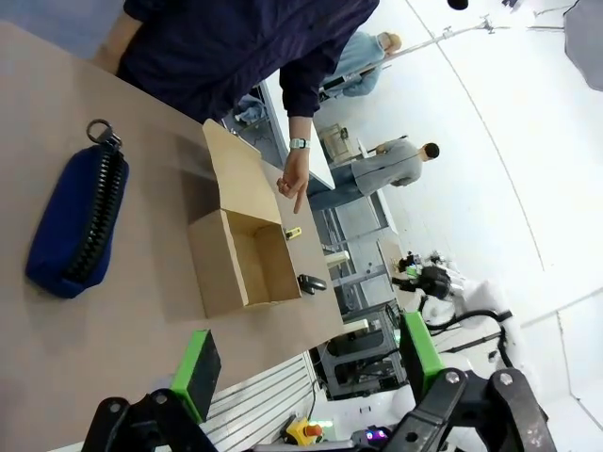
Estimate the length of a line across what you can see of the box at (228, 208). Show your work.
True span ≈ 41.0 cm
Endpoints: (207, 121), (253, 306)
Span in the image = √((253 − 207)² + (306 − 121)²) = 191 px
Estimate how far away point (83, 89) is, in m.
0.46
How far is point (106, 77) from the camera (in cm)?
52.7
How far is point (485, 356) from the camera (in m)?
2.60
